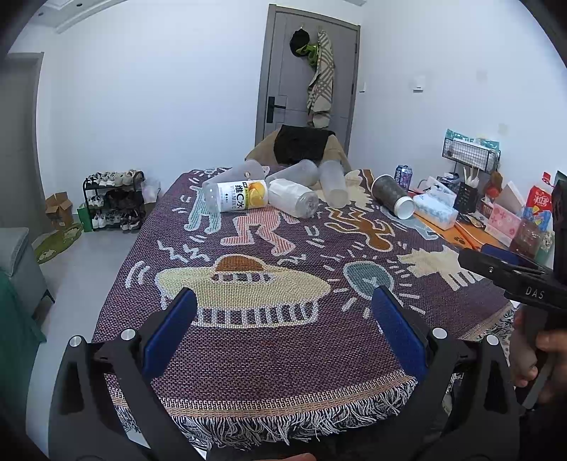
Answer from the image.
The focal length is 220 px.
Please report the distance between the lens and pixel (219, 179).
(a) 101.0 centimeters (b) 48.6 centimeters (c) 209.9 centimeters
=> (b) 48.6 centimeters
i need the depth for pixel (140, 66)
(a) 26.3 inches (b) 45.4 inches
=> (b) 45.4 inches
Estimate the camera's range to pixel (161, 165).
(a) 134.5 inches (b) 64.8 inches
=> (b) 64.8 inches
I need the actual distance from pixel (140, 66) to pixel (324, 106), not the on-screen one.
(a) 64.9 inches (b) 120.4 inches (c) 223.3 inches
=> (a) 64.9 inches
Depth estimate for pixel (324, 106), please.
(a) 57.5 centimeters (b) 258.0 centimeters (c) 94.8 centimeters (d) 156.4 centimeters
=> (d) 156.4 centimeters
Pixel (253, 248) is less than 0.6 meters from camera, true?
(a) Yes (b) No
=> (a) Yes
